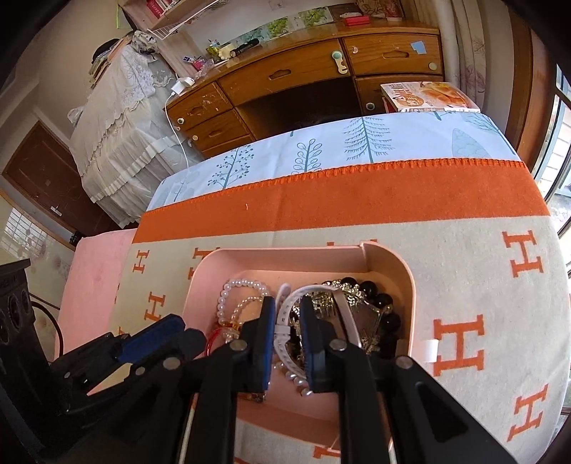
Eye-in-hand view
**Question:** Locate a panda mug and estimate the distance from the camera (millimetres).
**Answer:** Panda mug not visible

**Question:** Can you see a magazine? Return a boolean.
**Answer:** True

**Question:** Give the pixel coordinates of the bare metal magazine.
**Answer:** Not in this picture

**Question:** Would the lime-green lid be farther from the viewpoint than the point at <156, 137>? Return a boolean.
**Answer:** No lime-green lid in view

